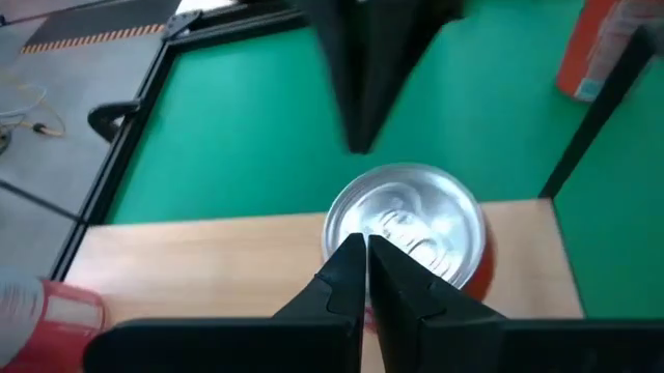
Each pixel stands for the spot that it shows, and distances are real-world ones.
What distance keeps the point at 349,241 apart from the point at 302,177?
251mm

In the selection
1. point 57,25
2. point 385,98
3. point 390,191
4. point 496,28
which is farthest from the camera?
point 57,25

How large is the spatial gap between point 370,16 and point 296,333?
12.8cm

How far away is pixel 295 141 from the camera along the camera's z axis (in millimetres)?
372

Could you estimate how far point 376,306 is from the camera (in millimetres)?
88

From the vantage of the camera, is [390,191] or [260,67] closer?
[390,191]

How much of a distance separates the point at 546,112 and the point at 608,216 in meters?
0.110

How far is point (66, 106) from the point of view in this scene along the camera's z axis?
85.75 inches

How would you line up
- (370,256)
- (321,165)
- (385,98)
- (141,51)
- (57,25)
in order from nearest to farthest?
(370,256)
(385,98)
(321,165)
(141,51)
(57,25)

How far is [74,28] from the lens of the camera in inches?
106.46

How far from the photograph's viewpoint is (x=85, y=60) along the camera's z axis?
7.920ft

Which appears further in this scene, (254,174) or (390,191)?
(254,174)

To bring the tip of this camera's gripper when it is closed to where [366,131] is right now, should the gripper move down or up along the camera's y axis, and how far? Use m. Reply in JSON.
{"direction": "up", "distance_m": 0.045}

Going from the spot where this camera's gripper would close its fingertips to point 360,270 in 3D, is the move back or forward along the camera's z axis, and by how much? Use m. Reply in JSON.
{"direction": "back", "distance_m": 0.033}

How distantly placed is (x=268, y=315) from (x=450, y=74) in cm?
30.4

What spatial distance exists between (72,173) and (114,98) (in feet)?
1.801

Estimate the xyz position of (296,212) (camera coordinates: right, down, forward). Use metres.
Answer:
(-0.037, 0.022, 0.323)

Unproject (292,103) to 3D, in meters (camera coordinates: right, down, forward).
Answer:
(-0.052, -0.104, 0.404)

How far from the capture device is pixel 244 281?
0.249 m

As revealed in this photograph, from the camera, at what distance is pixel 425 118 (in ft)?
1.124

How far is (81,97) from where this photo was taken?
2.184 m

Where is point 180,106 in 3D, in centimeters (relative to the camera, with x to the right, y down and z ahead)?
(-21.3, -11.5, 45.9)

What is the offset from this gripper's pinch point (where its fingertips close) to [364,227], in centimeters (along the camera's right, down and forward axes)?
(0.0, -0.6, 0.6)

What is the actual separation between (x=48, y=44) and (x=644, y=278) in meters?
3.743

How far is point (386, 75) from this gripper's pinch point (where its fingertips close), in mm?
73

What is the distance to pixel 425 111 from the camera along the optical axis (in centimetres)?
34.7
